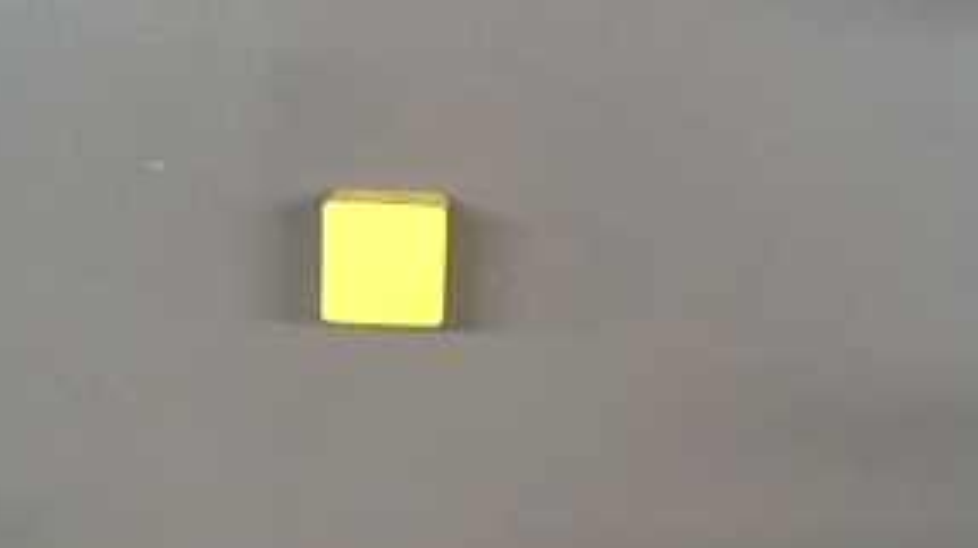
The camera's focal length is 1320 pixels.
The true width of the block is 0.053 meters.
